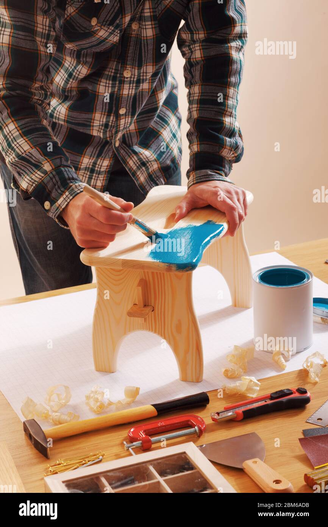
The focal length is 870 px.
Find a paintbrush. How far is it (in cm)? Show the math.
Position in the image: (116, 207)
Endpoints: (83, 186), (160, 237)
Size in the image = sqrt((160 - 83)^2 + (237 - 186)^2) = 92 px
Physical size ≈ 15.2 cm
Distance = focal length * physical size / size in the image = 870 * 15.2 / 92 = 143.7 cm
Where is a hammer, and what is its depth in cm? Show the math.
Position in the image: (106, 420)
Endpoints: (29, 439), (207, 398)
Size in the image = sqrt((207 - 29)^2 + (439 - 398)^2) = 183 px
Physical size ≈ 28.2 cm
Distance = focal length * physical size / size in the image = 870 * 28.2 / 183 = 134.1 cm
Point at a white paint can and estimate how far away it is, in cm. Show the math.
Position in the image: (283, 308)
Endpoints: (282, 265), (283, 349)
Size in the image = sqrt((283 - 282)^2 + (349 - 265)^2) = 84 px
Physical size ≈ 14.7 cm
Distance = focal length * physical size / size in the image = 870 * 14.7 / 84 = 152.2 cm
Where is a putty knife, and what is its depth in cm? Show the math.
Position in the image: (247, 460)
Endpoints: (209, 443), (293, 489)
Size in the image = sqrt((293 - 209)^2 + (489 - 443)^2) = 96 px
Physical size ≈ 13.8 cm
Distance = focal length * physical size / size in the image = 870 * 13.8 / 96 = 125.1 cm
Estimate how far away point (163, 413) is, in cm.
136.9
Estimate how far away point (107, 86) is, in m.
1.799
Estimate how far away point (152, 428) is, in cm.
132.2
